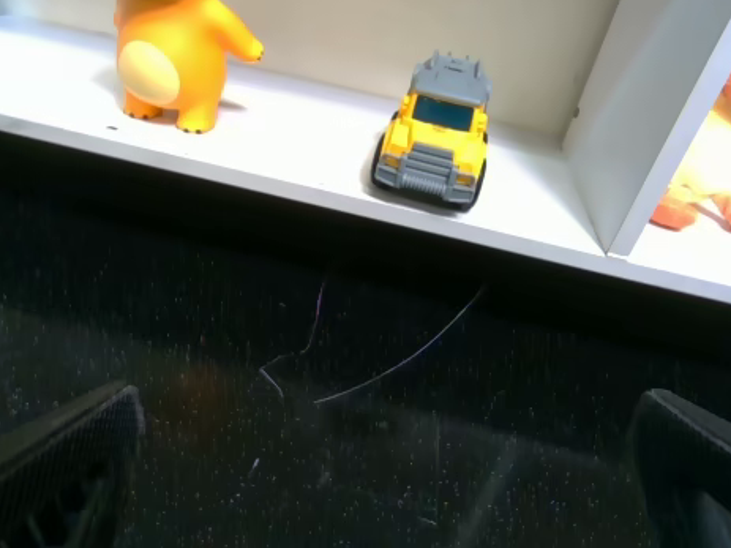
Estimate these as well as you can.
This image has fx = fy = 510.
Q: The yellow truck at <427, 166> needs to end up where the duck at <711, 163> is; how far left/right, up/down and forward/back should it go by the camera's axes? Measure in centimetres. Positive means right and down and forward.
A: [+19.5, -1.4, +5.8]
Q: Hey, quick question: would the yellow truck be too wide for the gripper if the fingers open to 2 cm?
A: Yes
